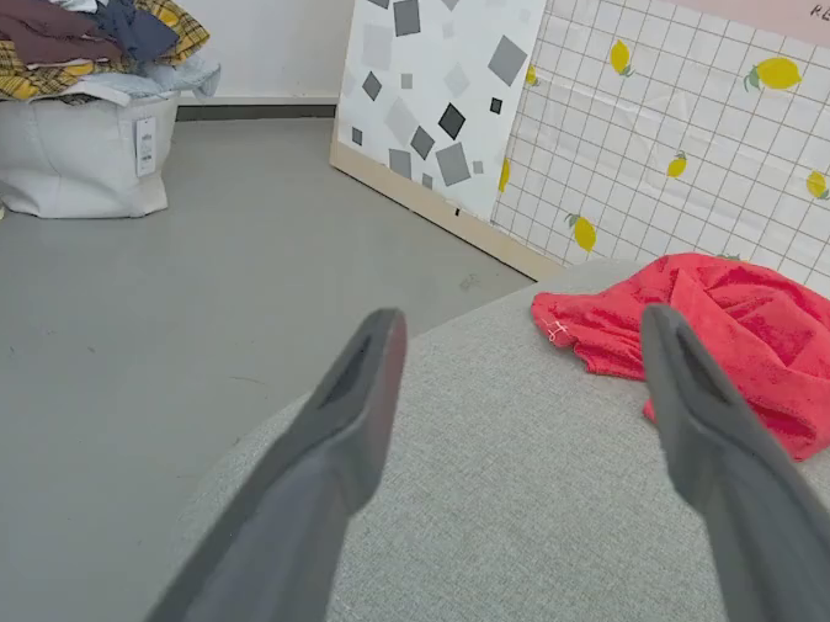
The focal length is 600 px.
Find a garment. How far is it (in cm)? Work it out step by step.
Pixel: (54, 36)
Edge pixels: (26, 63), (47, 2)
Size in pixels = sqrt((47 - 26)^2 + (63 - 2)^2) = 65 px
True size ≈ 10.2 cm
Depth = focal length * true size / size in pixels = 600 * 10.2 / 65 = 94.2 cm
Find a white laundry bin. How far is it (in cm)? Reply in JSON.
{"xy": [60, 161], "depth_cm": 105.2}
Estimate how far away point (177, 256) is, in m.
1.10
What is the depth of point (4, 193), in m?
1.11
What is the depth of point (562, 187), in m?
1.24
